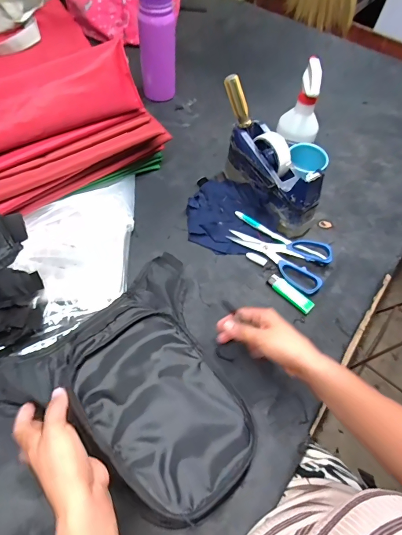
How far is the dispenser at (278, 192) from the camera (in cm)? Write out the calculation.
Edges: (230, 140), (315, 212)
True size ~ 20.0 cm
Size in the image = sqrt((315 - 230)**2 + (212 - 140)**2) = 111 px
Focal length ~ 330 px
Distance from the camera = focal length * true size / size in the image = 330 * 20.0 / 111 = 59.5 cm
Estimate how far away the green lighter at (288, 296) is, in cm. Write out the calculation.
Edges: (269, 278), (311, 310)
True size ~ 8.4 cm
Size in the image = sqrt((311 - 269)**2 + (310 - 278)**2) = 53 px
Distance from the camera = focal length * true size / size in the image = 330 * 8.4 / 53 = 52.3 cm
